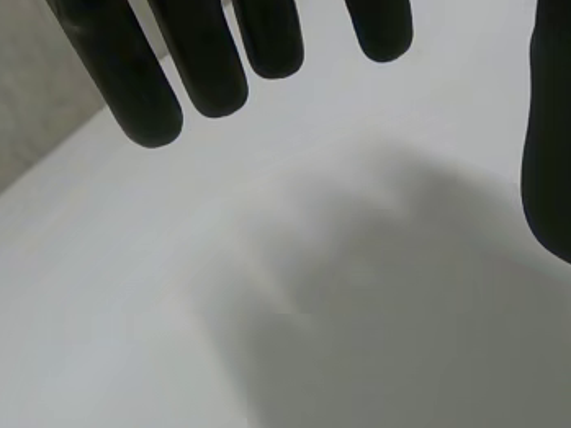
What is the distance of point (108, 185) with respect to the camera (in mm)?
438

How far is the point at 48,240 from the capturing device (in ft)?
1.391

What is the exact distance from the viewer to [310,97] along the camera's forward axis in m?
0.350

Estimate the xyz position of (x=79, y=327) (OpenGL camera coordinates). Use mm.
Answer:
(-94, -52, -308)

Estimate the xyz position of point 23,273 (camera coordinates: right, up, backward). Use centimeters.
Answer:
(-15.7, -3.6, -40.7)

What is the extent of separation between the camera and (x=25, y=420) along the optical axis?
0.276 metres

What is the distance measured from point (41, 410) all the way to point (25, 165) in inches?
14.89

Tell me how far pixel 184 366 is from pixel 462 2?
22.3 cm

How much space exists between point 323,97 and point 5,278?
0.764 feet

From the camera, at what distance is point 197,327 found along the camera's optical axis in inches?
10.09

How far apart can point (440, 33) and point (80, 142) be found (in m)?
0.363

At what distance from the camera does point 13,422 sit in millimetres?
281

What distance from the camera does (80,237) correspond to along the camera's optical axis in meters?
0.392

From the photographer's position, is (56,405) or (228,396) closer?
(228,396)

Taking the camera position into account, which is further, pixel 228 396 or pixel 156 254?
pixel 156 254

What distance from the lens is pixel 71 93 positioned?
23.70 inches

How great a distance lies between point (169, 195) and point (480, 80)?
0.600ft

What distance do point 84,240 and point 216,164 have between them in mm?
94

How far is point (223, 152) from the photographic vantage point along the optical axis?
36.2cm

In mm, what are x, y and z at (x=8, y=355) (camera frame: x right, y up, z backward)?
(-135, -69, -332)
